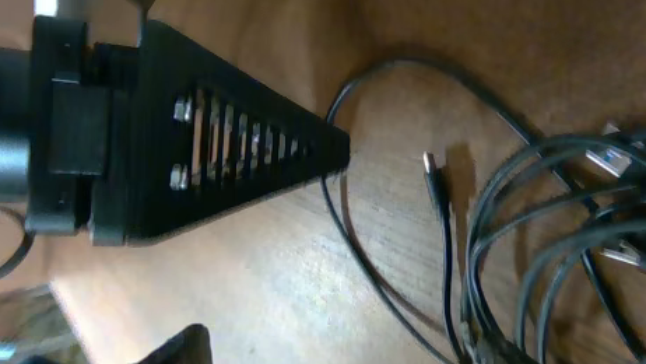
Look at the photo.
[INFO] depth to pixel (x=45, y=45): 13.4 cm
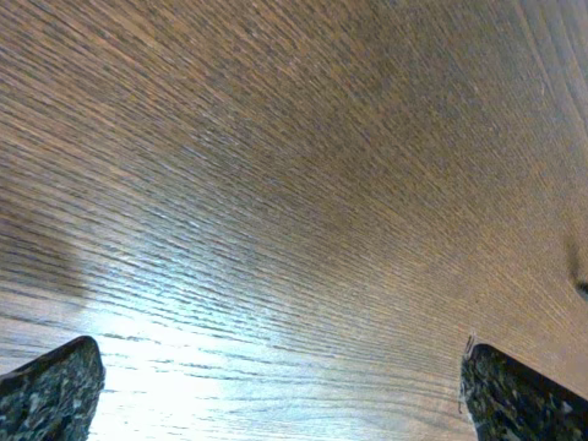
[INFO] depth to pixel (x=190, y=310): 12.1 cm
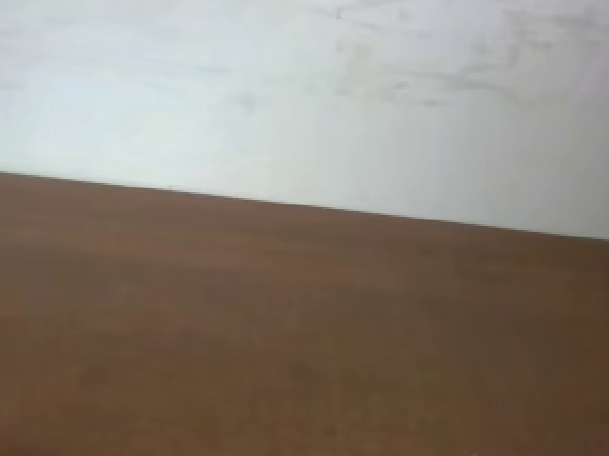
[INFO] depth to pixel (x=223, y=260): 51.1 cm
